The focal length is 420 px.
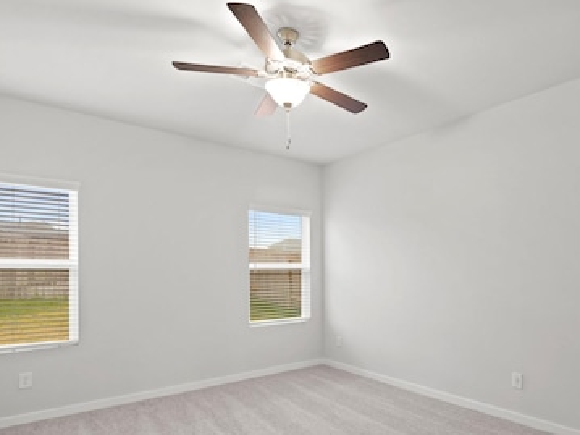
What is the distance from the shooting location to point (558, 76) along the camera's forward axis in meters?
2.92

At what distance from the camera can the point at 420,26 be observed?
248cm

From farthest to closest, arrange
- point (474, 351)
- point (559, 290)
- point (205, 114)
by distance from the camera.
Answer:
1. point (205, 114)
2. point (474, 351)
3. point (559, 290)

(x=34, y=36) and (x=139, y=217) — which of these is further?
(x=139, y=217)

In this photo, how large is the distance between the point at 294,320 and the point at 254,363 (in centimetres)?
73

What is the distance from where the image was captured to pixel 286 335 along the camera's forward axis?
5180 millimetres

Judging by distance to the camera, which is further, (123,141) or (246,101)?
(123,141)

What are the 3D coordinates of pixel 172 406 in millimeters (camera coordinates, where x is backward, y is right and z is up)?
(-3927, -1065, -1766)

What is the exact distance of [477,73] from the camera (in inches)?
117

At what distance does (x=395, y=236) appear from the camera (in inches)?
176

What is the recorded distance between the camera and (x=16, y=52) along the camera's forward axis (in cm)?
319

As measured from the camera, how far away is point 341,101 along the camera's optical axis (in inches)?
111

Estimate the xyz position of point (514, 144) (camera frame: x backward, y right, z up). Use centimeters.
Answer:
(-333, 187, 60)

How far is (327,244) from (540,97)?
10.1 feet

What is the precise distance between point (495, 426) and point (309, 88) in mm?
2904

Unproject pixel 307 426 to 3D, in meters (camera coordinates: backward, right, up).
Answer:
(-3.26, 0.15, -1.70)

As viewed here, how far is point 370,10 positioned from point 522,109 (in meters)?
1.73

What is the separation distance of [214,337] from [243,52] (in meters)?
2.98

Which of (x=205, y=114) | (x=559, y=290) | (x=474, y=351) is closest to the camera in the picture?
(x=559, y=290)

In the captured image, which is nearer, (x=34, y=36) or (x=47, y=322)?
(x=34, y=36)

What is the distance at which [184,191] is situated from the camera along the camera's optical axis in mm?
4688

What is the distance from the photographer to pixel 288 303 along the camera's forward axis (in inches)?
211

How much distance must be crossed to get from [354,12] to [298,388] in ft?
11.4
